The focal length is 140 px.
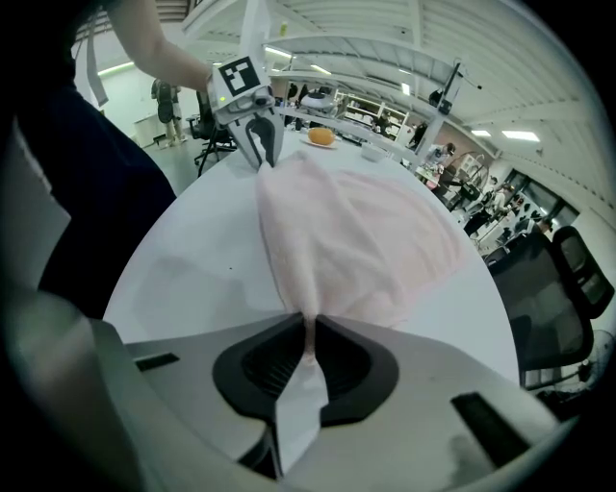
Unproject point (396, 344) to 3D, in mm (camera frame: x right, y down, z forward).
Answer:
(44, 52, 57)

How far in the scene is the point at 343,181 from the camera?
0.284 metres

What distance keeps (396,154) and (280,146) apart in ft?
4.143

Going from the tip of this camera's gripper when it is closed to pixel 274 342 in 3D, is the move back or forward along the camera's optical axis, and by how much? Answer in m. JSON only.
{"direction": "back", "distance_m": 0.036}

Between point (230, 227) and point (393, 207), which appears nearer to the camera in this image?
point (230, 227)

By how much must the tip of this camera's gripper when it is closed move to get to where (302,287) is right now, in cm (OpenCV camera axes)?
(0.2, -1.0, 2.2)

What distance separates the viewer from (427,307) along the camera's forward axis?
14.1 centimetres

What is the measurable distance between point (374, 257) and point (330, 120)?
5.399 feet

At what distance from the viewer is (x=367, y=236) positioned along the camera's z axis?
6.40 inches

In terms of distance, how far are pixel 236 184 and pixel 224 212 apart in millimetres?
77

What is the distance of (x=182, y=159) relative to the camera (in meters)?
1.732

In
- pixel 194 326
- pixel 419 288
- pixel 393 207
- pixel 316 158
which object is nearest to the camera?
pixel 194 326

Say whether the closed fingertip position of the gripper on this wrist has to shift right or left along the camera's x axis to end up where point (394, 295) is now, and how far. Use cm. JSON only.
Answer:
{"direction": "right", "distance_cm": 9.9}

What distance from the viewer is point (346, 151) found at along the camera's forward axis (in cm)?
49.5

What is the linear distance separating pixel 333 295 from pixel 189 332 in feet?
0.434

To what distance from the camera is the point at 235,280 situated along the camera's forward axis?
0.127 metres

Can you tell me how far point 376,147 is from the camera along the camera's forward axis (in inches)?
18.94

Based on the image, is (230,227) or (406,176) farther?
(406,176)

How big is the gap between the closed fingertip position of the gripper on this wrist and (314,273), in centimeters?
3.9

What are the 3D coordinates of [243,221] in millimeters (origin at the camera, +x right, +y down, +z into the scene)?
(-83, -25, 174)

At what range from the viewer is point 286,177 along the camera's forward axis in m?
0.230

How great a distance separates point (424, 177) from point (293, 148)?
2577mm

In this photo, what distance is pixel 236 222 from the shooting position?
0.171 m

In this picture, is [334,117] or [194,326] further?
[334,117]

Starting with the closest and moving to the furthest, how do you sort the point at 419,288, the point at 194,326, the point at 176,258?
the point at 194,326 → the point at 176,258 → the point at 419,288

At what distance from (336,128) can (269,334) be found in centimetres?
165.2

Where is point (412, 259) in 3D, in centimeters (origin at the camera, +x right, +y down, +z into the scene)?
(14.8, 2.7, 17.9)
